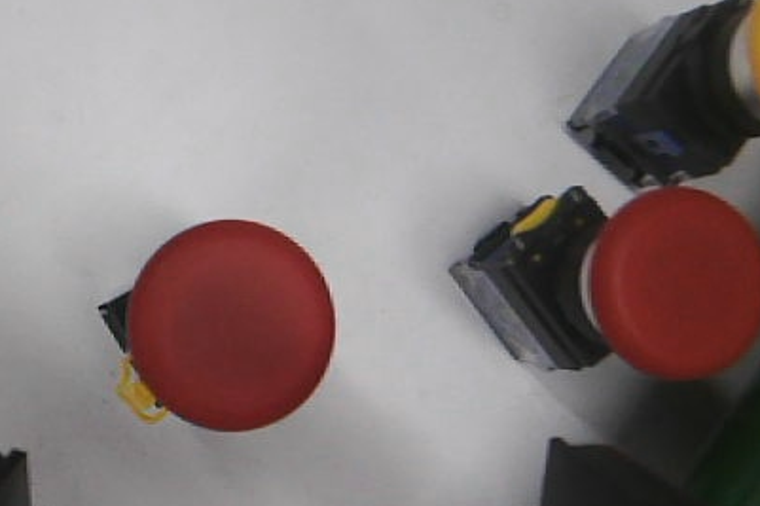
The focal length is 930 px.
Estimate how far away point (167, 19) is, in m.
0.240
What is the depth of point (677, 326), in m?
0.184
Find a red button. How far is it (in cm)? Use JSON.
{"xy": [232, 309], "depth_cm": 16.7}
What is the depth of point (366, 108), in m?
0.250
